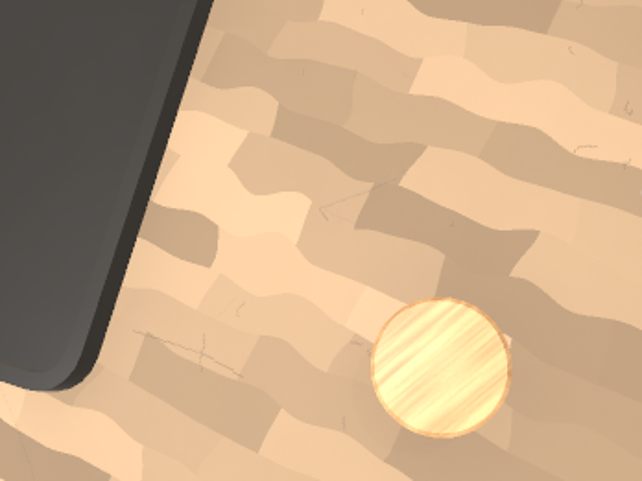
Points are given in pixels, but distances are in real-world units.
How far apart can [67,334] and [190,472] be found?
0.081m

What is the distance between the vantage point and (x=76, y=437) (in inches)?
10.01

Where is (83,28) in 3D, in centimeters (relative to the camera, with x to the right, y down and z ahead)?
(-11.2, -10.0, 30.1)

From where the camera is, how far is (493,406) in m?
0.174

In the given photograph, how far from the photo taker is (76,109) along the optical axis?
29.1 centimetres

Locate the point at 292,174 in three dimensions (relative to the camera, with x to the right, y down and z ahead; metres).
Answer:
(-0.012, -0.027, 0.259)

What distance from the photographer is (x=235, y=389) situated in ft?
0.795

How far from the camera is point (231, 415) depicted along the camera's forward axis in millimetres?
240

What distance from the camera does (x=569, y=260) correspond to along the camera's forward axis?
22.3 centimetres

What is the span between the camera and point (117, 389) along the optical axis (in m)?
0.255

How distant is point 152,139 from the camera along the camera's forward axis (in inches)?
10.49

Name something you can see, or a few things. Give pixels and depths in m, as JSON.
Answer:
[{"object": "cylinder", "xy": [441, 367], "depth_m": 0.180}, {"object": "tray", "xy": [24, 137], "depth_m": 0.295}]
